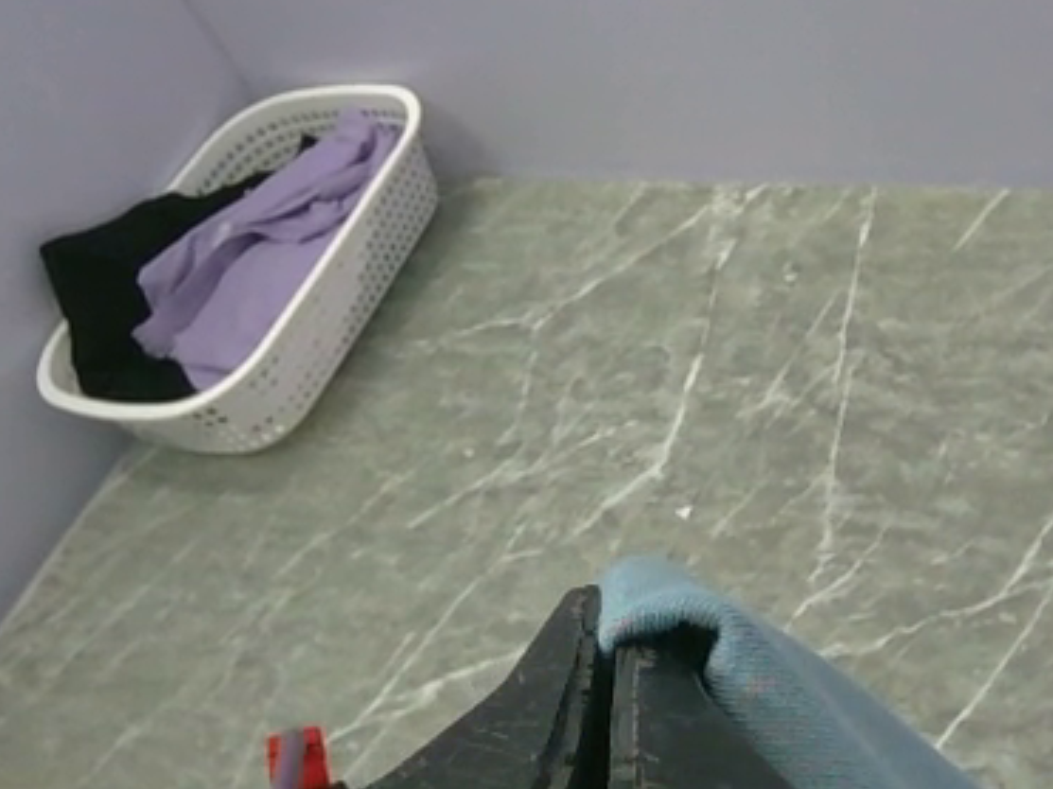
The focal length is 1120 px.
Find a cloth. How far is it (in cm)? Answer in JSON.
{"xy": [225, 282], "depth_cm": 92.6}
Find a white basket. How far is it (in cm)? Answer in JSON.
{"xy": [265, 398], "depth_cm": 79.9}
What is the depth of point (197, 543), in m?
0.82
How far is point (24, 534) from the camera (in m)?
0.89
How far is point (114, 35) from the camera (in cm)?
90.6
